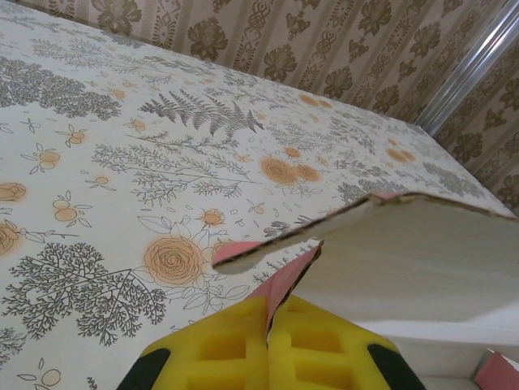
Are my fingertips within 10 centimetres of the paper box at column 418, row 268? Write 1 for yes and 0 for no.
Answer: 1
